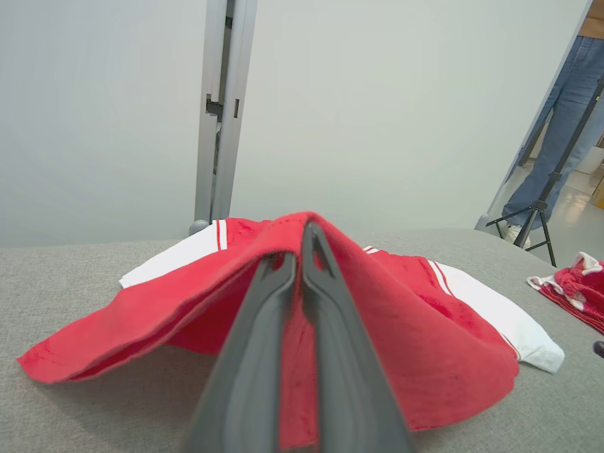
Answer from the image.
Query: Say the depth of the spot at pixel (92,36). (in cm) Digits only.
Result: 41.8
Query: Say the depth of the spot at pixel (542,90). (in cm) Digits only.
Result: 90.3
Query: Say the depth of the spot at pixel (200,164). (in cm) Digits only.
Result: 59.7
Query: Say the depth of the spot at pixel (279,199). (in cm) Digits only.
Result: 71.2
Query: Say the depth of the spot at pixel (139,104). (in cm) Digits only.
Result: 49.3
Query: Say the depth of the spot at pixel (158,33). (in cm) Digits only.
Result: 45.4
